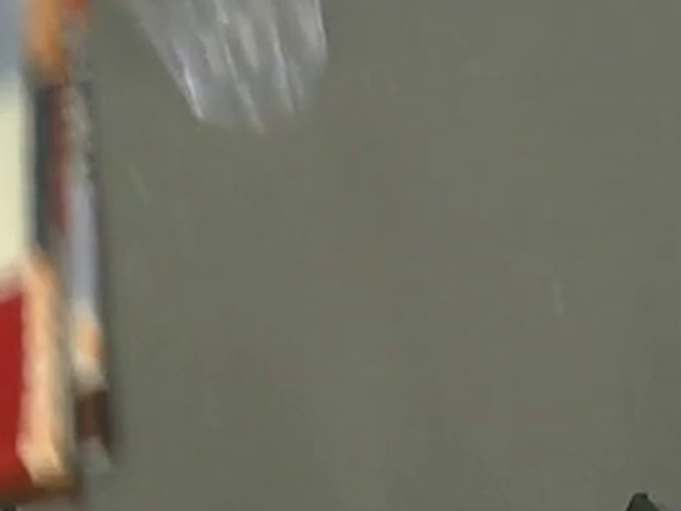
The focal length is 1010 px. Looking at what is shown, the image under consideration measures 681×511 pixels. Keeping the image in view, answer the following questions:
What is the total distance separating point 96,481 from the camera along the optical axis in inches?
13.68

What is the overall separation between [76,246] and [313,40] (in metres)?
0.131

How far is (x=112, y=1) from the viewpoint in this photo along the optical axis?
18.51 inches

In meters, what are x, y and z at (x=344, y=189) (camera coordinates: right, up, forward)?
(0.002, 0.024, 0.395)

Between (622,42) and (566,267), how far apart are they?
0.340 feet

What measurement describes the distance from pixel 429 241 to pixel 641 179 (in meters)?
0.080

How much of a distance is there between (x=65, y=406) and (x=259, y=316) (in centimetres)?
7.6

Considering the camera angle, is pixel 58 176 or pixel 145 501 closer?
pixel 145 501

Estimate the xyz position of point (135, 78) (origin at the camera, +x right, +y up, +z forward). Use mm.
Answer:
(-87, 74, 443)

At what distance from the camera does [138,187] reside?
1.353 ft

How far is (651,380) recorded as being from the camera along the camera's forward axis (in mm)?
333

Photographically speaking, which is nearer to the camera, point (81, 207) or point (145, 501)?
point (145, 501)

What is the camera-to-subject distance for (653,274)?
353 mm

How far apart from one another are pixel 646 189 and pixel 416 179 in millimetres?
84

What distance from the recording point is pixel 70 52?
44.7 cm

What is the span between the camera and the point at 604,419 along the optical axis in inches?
12.94

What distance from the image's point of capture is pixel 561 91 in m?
0.402

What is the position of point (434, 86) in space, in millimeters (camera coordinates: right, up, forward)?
(37, 66, 413)

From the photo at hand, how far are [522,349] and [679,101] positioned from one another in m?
0.119

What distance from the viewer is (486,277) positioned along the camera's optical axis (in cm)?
36.4
